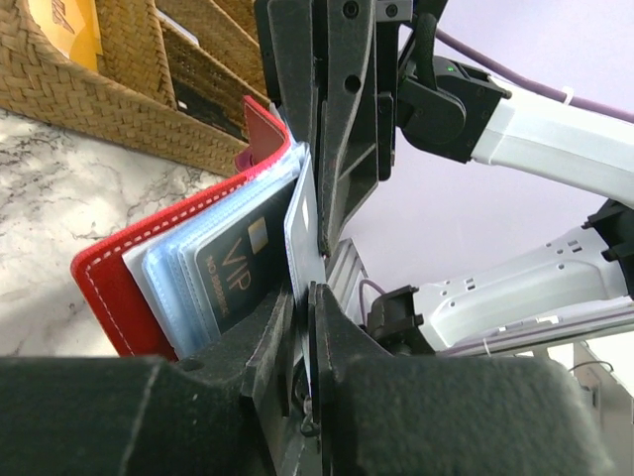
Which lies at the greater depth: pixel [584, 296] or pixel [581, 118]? Pixel [584, 296]
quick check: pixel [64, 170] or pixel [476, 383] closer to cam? Pixel [476, 383]
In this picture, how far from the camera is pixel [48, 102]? 23.1 centimetres
